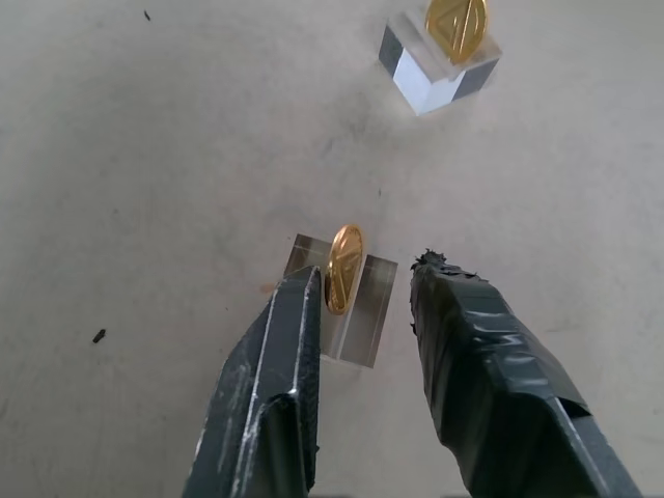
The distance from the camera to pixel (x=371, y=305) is 13.2 cm.
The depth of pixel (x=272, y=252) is 13.8 cm.
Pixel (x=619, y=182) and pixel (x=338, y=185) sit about 11.5 cm from each other.
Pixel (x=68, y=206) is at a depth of 13.6 cm.
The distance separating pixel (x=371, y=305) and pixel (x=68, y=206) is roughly 10.6 cm.
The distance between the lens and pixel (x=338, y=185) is 15.0 cm.
